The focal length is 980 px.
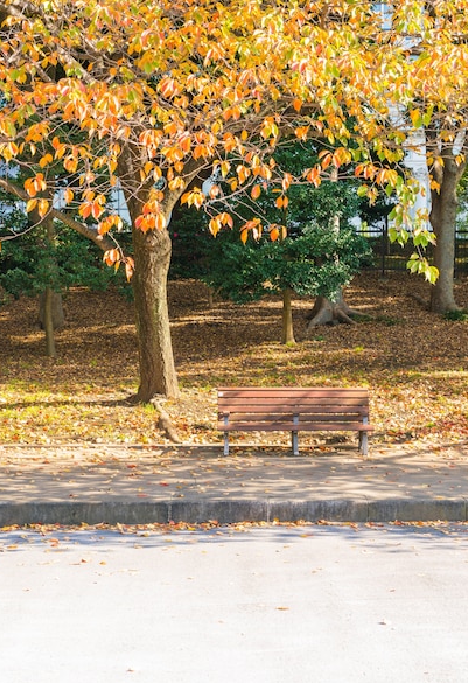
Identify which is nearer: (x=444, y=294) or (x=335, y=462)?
(x=335, y=462)

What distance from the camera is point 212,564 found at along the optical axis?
7.39 meters

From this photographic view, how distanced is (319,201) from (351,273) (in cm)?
245

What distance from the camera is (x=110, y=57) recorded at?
1603 cm

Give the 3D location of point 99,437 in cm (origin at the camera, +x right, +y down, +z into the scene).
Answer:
(-186, 133, 1364)

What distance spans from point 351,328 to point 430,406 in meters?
7.29

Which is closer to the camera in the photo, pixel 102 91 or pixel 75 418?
pixel 102 91

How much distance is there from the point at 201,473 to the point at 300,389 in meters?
2.12

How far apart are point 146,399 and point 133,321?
9.17m

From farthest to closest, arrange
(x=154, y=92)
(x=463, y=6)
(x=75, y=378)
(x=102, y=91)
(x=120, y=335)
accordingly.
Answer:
(x=120, y=335)
(x=75, y=378)
(x=463, y=6)
(x=154, y=92)
(x=102, y=91)

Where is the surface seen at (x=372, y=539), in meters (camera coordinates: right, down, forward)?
(1.18, 1.68, 8.33)

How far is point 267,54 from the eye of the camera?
35.0 feet

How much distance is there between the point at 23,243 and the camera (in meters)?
22.0

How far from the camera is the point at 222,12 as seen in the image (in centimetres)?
1164

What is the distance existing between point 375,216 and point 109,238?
564 inches

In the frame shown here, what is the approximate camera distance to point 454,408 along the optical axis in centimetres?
1545

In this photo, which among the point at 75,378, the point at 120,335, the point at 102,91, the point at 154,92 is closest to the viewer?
the point at 102,91

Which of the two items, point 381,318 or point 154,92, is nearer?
point 154,92

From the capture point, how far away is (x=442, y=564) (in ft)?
24.0

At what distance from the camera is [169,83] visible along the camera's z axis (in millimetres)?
8836

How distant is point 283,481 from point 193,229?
1456cm

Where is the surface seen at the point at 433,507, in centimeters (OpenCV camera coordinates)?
(188, 156, 924)

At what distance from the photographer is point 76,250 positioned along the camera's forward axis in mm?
21729
